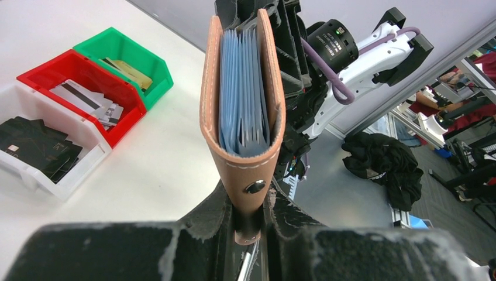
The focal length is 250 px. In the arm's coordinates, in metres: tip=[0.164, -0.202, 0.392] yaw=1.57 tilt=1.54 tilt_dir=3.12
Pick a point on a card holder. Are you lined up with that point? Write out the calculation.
Card holder: pixel (247, 168)
Where the gripper would land if lowered straight down: (149, 276)
Gap right in the picture ~ -0.032 m, after correcting for the viewing angle (in raw pixels, the point is right of the landing spot)
Gap up in the picture ~ -0.039 m, after correcting for the viewing angle (in raw pixels, the point is above the landing spot)
Picture right, in the arm's axes = (cos(yaw), sin(yaw)) = (cos(1.57), sin(1.57)) = (0.001, 1.000)
Picture up, in the arm's axes = (-sin(yaw), cos(yaw)) = (-1.000, 0.001)
Move = gap right * picture right + gap up * picture up = -0.032 * (0.001, 1.000) + (-0.039) * (-1.000, 0.001) = (0.039, -0.032) m
Target = tip + move = (0.164, -0.202) + (0.039, -0.032) = (0.203, -0.234) m
Length of the move = sqrt(0.039**2 + (-0.032)**2) = 0.050 m
Lined up (within 0.02 m)? 0.050 >= 0.02, so no
